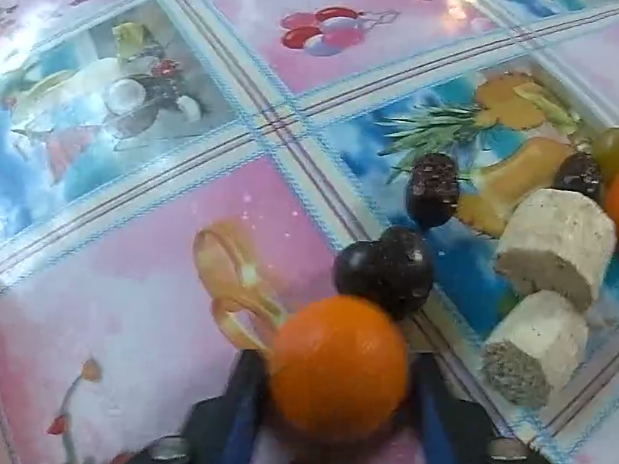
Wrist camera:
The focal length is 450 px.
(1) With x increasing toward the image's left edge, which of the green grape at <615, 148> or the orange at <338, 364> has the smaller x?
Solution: The green grape
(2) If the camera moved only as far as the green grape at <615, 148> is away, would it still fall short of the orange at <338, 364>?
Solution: No
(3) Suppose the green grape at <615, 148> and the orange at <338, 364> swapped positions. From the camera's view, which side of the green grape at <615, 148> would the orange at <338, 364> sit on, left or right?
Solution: Right
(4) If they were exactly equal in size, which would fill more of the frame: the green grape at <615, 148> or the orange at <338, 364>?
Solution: The orange
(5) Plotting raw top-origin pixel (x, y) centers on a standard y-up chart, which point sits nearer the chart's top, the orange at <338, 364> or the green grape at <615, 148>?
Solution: The orange
